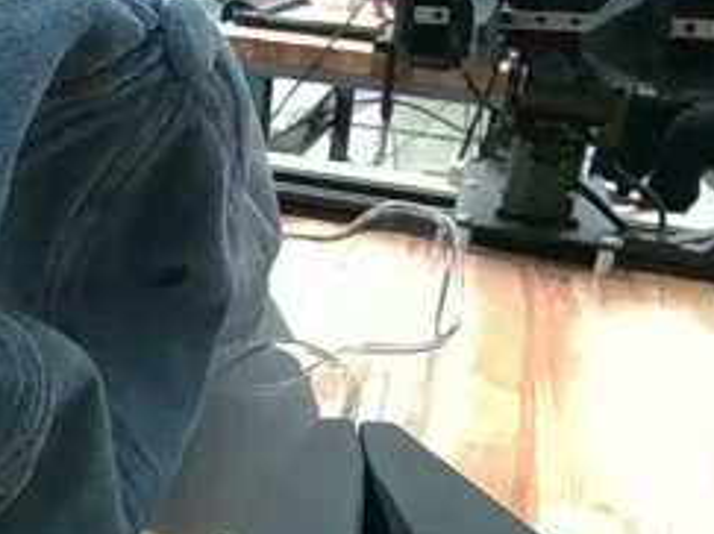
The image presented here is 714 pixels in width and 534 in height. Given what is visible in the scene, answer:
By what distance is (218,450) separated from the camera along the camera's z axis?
0.33m

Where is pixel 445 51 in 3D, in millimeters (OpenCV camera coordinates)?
(52, -131, 591)

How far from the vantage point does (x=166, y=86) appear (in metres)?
0.19

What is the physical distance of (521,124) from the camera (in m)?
0.75

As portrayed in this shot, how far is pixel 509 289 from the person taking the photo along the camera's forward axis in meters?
0.68

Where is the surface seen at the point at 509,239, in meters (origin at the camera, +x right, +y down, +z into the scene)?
(0.118, -0.021, 0.760)

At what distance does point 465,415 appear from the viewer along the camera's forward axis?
0.50 meters

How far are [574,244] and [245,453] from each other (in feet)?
1.56

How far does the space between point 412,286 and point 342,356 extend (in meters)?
0.36

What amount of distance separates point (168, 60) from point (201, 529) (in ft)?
0.75

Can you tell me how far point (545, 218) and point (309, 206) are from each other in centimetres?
19.2

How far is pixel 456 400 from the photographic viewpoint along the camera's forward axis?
0.51 meters

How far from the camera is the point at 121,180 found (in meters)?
0.19

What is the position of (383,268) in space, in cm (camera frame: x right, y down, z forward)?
(1.7, 0.2, 68.8)

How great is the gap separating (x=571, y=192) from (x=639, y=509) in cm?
37.7

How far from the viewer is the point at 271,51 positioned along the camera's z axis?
2.05 m

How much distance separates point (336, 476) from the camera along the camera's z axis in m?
0.09
